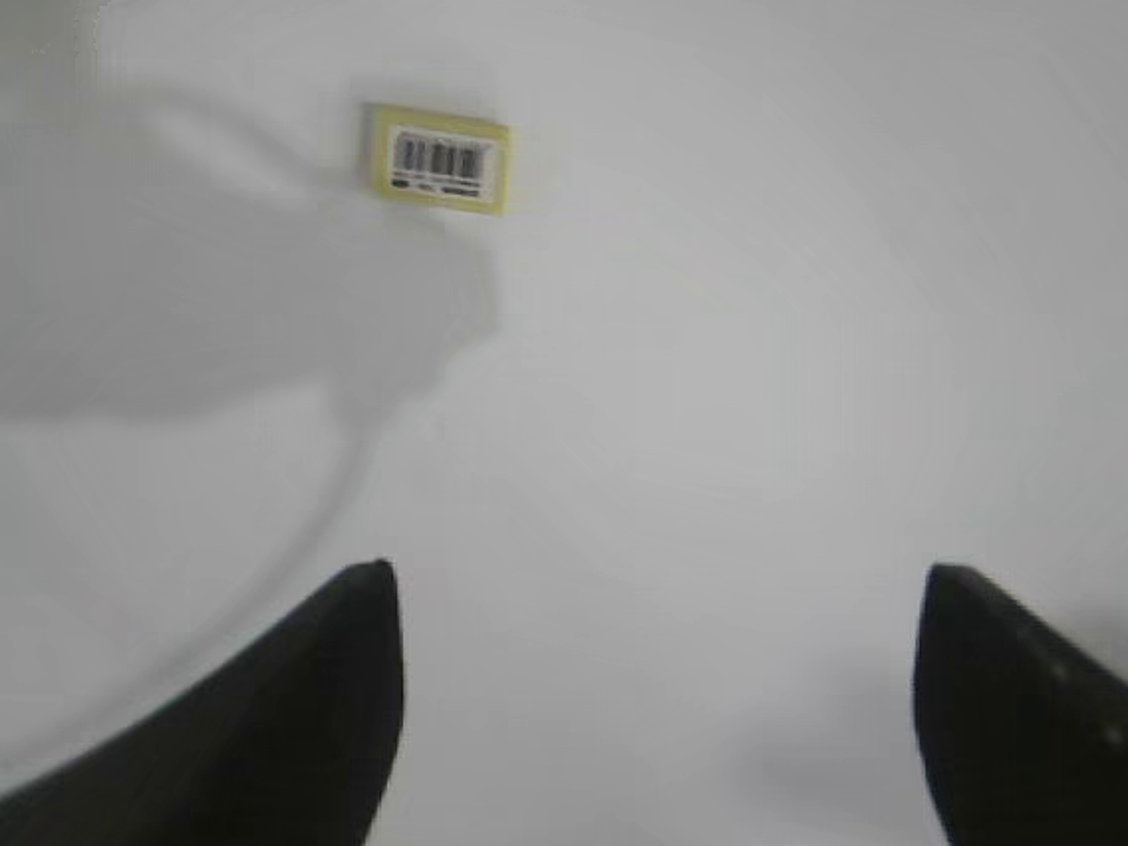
* **the small yellow eraser @ (429,159) major axis length (mm):** 33
* **true width of the small yellow eraser @ (429,159) (mm):** 21
* **the small yellow eraser @ (429,159) camera distance (mm):** 237
